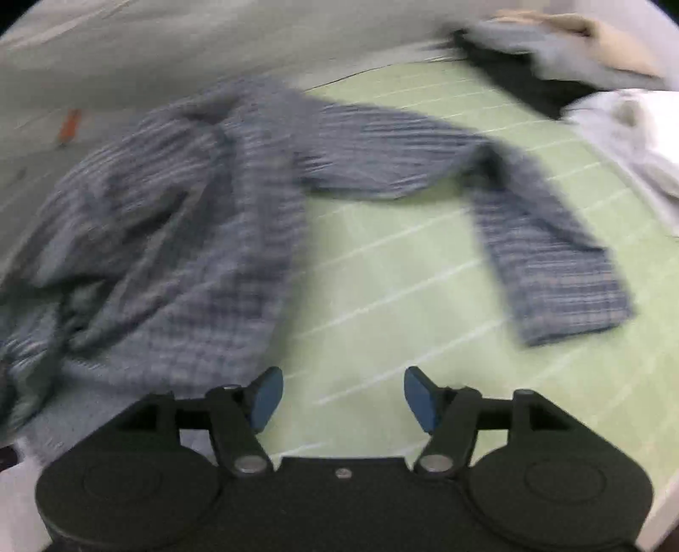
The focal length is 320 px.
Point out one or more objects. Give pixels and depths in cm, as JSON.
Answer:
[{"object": "green mat", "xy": [403, 276], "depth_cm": 18.2}]

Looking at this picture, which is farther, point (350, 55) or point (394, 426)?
point (350, 55)

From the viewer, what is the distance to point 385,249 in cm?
19.3

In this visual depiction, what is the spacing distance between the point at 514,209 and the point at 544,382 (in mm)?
116

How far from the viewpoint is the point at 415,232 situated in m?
0.198

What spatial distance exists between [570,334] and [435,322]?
8.3cm

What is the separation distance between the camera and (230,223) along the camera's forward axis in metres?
0.208

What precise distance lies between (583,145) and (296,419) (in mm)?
359

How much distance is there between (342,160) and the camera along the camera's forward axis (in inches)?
9.30

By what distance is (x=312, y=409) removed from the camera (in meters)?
0.150

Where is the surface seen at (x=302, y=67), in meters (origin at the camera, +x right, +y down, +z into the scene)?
(-0.061, -0.331, 0.366)

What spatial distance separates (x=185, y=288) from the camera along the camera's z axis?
188 mm

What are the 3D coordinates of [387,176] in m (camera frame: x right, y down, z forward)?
(0.032, -0.089, 0.221)

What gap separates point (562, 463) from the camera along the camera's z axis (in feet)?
0.154

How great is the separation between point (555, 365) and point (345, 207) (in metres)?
0.170

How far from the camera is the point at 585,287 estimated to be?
0.482ft

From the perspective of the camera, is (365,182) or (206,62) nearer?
(365,182)

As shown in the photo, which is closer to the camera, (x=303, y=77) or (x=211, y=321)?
(x=211, y=321)
